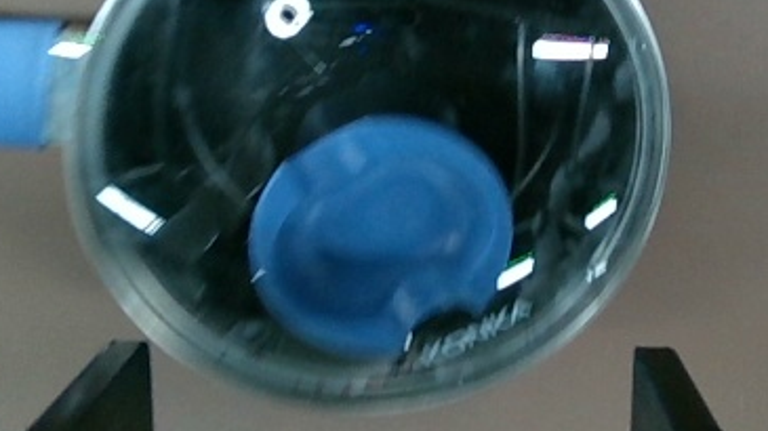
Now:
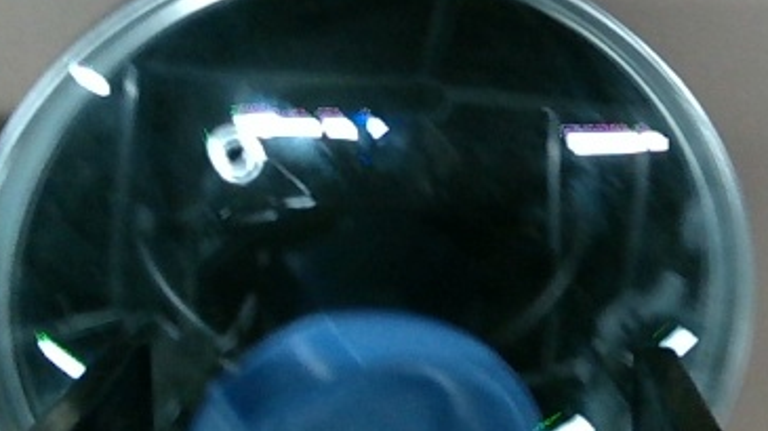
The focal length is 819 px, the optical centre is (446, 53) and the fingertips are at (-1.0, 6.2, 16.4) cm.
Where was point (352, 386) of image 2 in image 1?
[374, 172]
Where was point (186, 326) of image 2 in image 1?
[216, 181]
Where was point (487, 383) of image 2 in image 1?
[472, 176]
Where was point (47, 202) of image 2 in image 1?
[124, 72]
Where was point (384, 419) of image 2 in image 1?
[395, 202]
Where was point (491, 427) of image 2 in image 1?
[473, 214]
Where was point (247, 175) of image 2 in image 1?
[297, 31]
